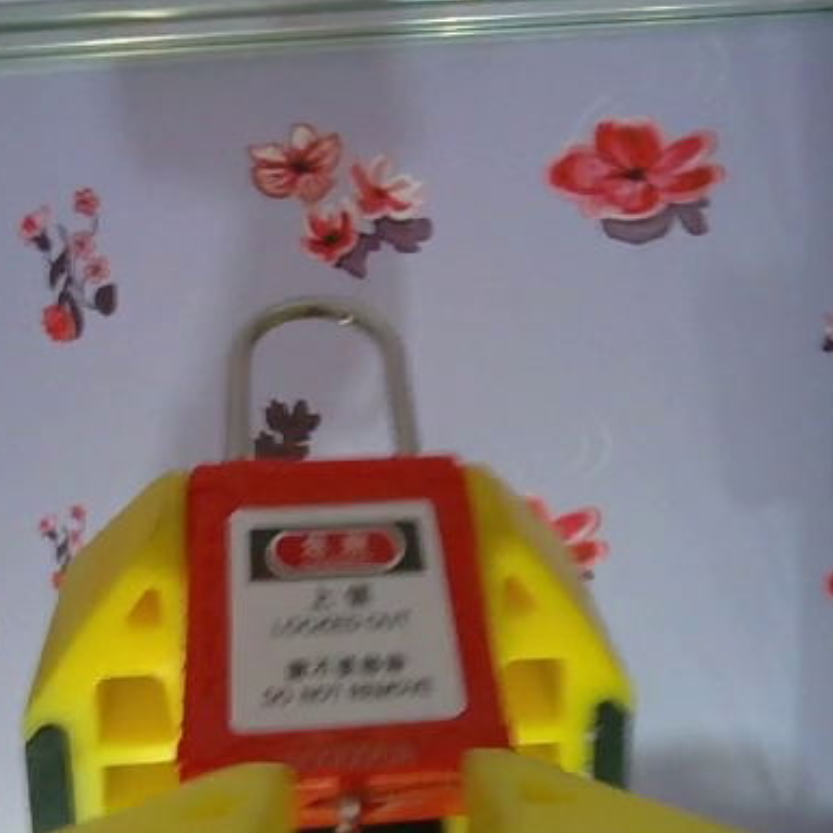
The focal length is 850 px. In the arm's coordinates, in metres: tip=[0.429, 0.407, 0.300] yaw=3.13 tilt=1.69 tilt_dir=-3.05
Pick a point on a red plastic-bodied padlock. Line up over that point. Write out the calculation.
Red plastic-bodied padlock: at (336, 654)
Where the gripper would land: (374, 792)
Offset right in the image ≈ 0.011 m, after correcting for the viewing angle (in raw pixels, the point is left of the landing spot)
Offset up in the image ≈ -0.009 m, after correcting for the viewing angle (in raw pixels, the point is above the landing spot)
Image right, in the arm's axes = (cos(yaw), sin(yaw)) = (cos(3.13), sin(3.13)) = (-1.000, 0.012)
Image up, in the arm's axes = (-sin(yaw), cos(yaw)) = (-0.012, -1.000)
Move = offset right · image right + offset up · image up = 0.011 · (-1.000, 0.012) + (-0.009) · (-0.012, -1.000) = (-0.011, 0.009) m
Goal = tip + move = (0.429, 0.407) + (-0.011, 0.009) = (0.418, 0.416) m
Length of the move = √((-0.011)² + 0.009²) = 0.014 m
Lined up already (within 0.02 m)? 0.014 < 0.02, so yes
